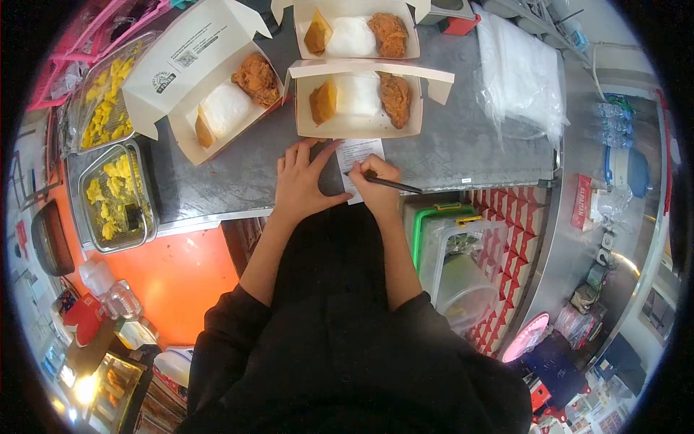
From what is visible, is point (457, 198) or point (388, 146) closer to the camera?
point (388, 146)

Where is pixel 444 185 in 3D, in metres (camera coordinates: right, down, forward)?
(0.186, -0.071, 0.394)

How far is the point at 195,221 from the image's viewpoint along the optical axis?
362mm

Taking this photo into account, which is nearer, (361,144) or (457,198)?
(361,144)

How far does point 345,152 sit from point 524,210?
2.558 ft

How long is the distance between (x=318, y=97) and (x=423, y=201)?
1.025 m

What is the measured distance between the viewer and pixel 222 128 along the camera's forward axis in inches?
11.09

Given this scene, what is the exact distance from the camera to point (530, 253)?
2.141ft

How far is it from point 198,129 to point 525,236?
106.1cm

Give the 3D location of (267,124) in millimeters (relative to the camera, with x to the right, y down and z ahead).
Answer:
(-134, -165, 331)

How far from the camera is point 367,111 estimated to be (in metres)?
0.303

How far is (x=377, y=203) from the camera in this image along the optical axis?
1.126 ft

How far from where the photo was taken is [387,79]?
0.278m

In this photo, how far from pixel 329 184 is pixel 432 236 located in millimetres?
686

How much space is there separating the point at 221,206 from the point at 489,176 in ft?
1.765

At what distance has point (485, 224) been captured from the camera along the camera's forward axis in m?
0.790

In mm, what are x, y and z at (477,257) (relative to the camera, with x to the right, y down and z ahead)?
(684, 179, 1008)

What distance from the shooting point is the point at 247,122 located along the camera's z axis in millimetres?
298

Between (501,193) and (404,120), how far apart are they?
30.45 inches

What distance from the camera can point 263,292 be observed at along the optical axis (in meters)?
0.299
